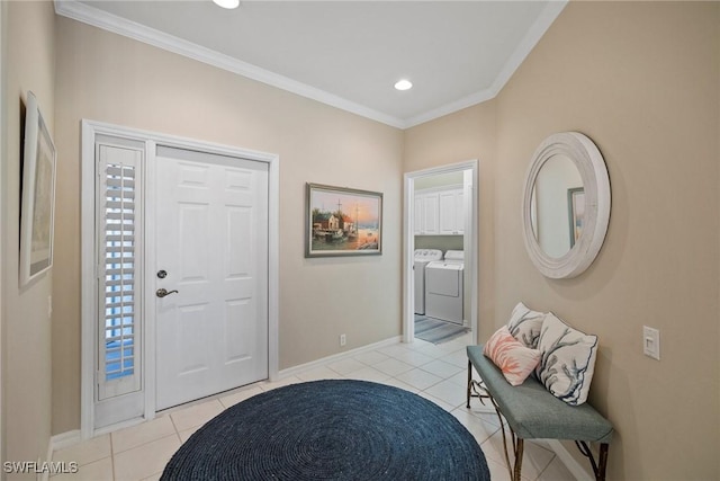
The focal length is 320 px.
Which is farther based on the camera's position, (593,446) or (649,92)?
(593,446)

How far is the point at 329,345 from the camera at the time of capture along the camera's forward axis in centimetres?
341

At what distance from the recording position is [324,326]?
11.1 ft

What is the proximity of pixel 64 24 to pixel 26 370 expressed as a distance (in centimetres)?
211

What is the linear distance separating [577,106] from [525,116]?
2.24 ft

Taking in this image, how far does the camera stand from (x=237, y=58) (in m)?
2.68

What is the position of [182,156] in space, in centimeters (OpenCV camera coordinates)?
(-139, -66, 253)

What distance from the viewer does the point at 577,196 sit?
1.81 meters

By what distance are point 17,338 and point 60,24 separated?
2.03 meters

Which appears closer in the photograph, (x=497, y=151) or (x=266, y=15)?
(x=266, y=15)

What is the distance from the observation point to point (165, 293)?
2.46 metres

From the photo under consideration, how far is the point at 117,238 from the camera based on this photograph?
2.24 m

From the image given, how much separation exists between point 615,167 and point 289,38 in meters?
2.28

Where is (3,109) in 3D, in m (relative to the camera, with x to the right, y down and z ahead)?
(-1.09, -0.40, 0.98)

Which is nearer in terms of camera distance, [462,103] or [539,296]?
[539,296]

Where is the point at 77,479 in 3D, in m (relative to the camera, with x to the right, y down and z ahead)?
(-1.58, 1.33, 1.80)

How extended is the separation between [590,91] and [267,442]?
9.31 ft

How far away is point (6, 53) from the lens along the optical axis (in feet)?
3.36

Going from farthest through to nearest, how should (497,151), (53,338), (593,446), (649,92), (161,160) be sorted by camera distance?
(497,151), (161,160), (53,338), (593,446), (649,92)

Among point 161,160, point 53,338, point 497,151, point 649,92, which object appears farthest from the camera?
point 497,151

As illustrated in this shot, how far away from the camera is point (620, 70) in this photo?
1.54 metres

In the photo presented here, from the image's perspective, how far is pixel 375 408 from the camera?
2533mm

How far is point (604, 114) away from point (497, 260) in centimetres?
169
